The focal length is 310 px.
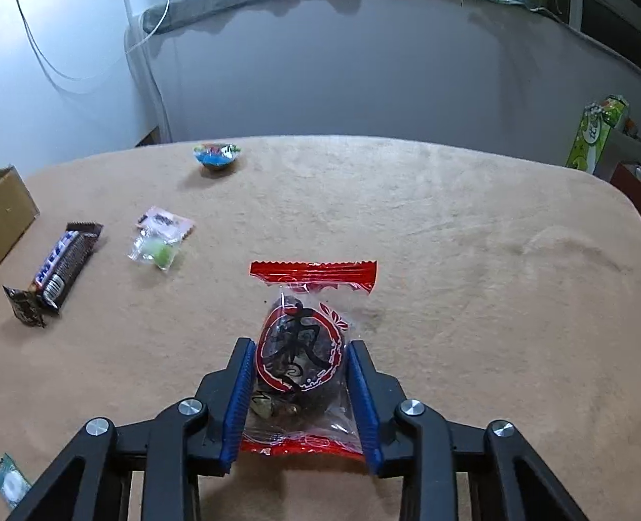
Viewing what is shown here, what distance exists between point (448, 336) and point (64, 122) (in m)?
0.665

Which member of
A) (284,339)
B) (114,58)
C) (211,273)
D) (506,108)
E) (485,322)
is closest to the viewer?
(284,339)

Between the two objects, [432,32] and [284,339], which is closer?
[284,339]

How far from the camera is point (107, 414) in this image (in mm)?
111

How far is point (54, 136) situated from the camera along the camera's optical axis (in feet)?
1.242

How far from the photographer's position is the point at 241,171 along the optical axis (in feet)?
0.801

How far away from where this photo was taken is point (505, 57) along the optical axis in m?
0.487

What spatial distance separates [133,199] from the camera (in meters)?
0.228

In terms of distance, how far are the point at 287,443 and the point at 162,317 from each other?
9.8 cm

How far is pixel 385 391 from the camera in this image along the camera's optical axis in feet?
0.288

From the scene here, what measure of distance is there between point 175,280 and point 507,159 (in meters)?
0.304

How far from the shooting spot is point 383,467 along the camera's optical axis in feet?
0.208

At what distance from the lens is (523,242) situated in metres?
0.181

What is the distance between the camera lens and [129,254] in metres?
0.185

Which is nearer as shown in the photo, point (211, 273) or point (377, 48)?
point (211, 273)

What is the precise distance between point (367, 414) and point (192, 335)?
0.100 metres

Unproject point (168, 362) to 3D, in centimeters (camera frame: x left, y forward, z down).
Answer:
(7.3, 13.3, 4.9)

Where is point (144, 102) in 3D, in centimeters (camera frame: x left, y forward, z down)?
(43.9, 63.0, -41.0)

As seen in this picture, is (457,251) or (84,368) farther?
(457,251)

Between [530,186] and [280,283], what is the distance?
0.776 feet

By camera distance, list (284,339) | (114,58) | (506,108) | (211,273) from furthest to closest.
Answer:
(506,108) > (114,58) > (211,273) > (284,339)

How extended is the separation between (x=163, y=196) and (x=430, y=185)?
21.1 centimetres

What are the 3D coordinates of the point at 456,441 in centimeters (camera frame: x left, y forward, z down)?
(-3.8, 6.8, 4.8)
